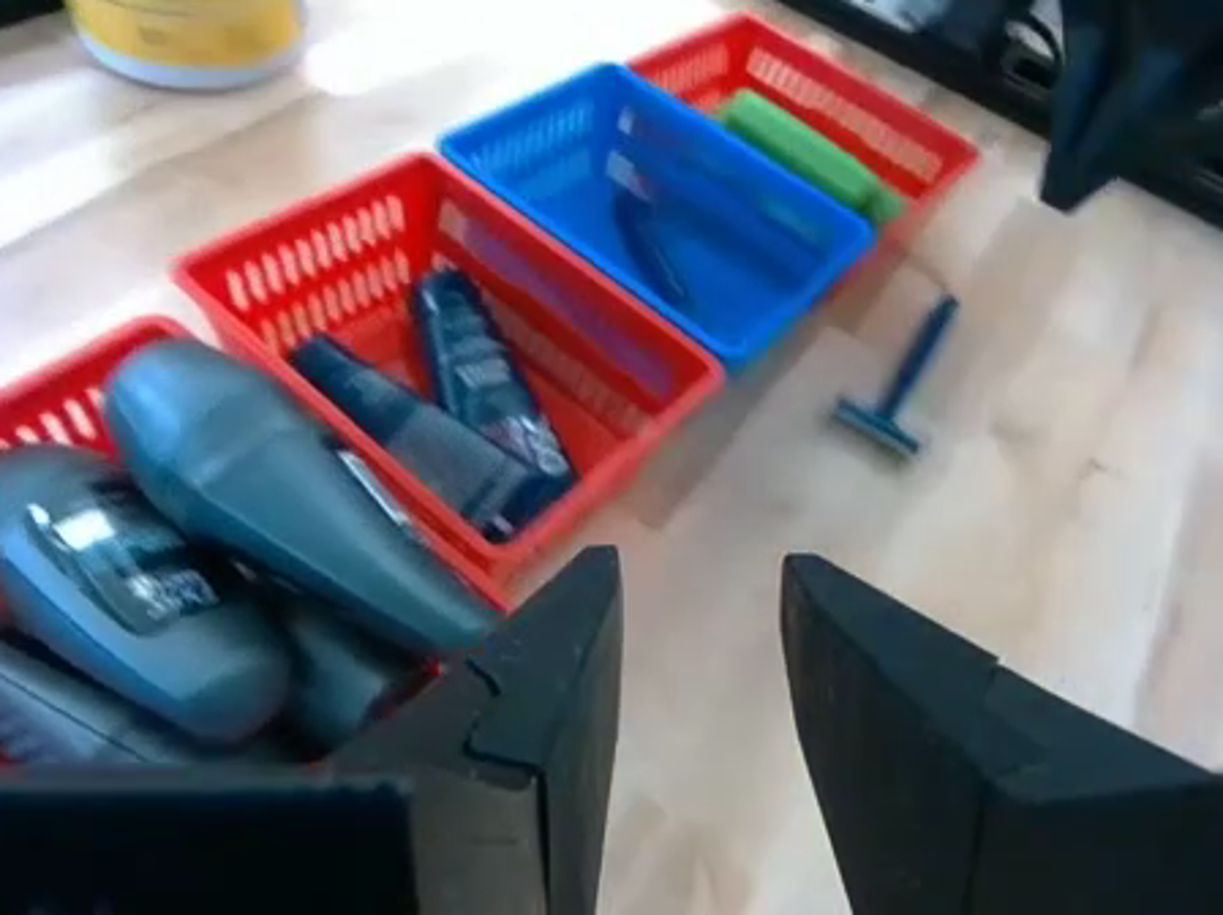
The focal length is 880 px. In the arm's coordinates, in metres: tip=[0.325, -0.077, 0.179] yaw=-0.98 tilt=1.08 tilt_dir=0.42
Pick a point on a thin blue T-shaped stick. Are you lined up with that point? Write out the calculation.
Thin blue T-shaped stick: at (902, 382)
Going straight down, the gripper lands at: (471, 900)
Offset right in the picture ≈ 0.178 m
Offset up in the picture ≈ 0.232 m
Picture right, in the arm's axes = (cos(yaw), sin(yaw)) = (cos(-0.98), sin(-0.98)) = (0.557, -0.830)
Picture up, in the arm's axes = (-sin(yaw), cos(yaw)) = (0.830, 0.557)
Move = offset right × picture right + offset up × picture up = 0.178 × (0.557, -0.830) + 0.232 × (0.830, 0.557) = (0.292, -0.019) m
New position = tip + move = (0.325, -0.077) + (0.292, -0.019) = (0.617, -0.096) m
Distance to move = √(0.292² + (-0.019)²) = 0.293 m
Lined up (within 0.02 m)? 0.293 ≥ 0.02, so no
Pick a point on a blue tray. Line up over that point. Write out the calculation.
Blue tray: at (657, 194)
Going straight down, the gripper lands at: (471, 900)
Offset right in the picture ≈ 0.050 m
Offset up in the picture ≈ 0.304 m
Picture right, in the arm's axes = (cos(yaw), sin(yaw)) = (cos(-0.98), sin(-0.98)) = (0.557, -0.830)
Picture up, in the arm's axes = (-sin(yaw), cos(yaw)) = (0.830, 0.557)
Move = offset right × picture right + offset up × picture up = 0.050 × (0.557, -0.830) + 0.304 × (0.830, 0.557) = (0.280, 0.128) m
New position = tip + move = (0.325, -0.077) + (0.280, 0.128) = (0.605, 0.051) m
Distance to move = √(0.280² + 0.128²) = 0.308 m
Already lined up (within 0.02 m)? 0.308 ≥ 0.02, so no
